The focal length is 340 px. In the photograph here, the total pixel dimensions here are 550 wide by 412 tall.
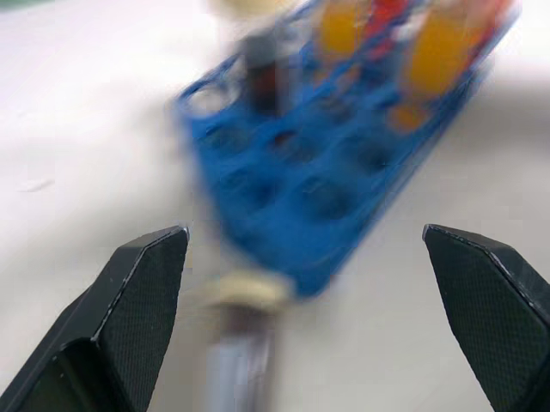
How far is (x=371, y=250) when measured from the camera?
19.5cm

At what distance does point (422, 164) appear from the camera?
0.755 feet

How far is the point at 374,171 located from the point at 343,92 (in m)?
0.064

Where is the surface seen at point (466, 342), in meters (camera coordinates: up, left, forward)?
(-0.032, -0.047, 0.082)

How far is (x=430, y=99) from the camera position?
194 mm

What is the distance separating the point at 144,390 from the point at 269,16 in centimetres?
14.3

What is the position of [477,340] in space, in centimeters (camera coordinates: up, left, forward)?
(-3.0, -4.6, 7.7)

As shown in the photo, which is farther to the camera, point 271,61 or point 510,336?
point 271,61

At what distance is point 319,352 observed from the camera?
0.158 meters

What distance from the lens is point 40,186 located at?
227mm

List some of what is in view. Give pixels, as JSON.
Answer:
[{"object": "cream cap", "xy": [248, 292]}]

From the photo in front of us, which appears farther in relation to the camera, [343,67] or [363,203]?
[343,67]

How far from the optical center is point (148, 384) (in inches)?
2.83

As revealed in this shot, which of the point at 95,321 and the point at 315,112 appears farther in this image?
the point at 315,112

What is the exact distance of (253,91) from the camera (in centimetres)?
17.3

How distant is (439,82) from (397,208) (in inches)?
2.95

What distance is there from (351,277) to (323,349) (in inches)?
1.68

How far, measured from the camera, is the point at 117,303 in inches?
2.43
